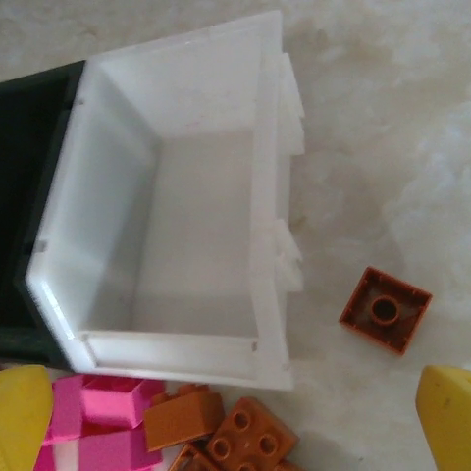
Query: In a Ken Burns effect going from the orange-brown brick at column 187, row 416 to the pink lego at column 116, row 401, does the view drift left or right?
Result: left
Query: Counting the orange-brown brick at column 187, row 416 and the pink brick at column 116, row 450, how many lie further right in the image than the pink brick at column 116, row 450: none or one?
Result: one
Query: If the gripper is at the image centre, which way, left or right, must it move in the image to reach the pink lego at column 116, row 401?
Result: left
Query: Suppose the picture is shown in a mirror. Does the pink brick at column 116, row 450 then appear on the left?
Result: no
